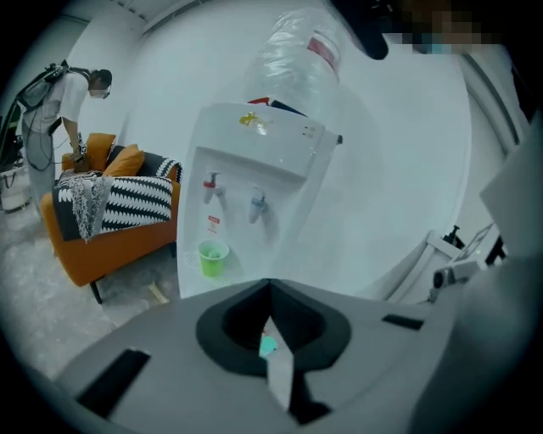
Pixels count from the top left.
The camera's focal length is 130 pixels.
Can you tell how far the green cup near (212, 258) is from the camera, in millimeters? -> 257 mm
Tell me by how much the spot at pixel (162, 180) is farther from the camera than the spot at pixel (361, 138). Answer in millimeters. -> 99 mm
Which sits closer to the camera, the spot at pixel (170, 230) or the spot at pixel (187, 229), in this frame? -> the spot at pixel (187, 229)
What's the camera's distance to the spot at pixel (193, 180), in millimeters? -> 266 mm
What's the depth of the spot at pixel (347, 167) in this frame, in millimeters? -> 460 mm
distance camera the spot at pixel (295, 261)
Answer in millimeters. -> 604 mm
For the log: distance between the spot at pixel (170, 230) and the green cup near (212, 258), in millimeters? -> 642 mm
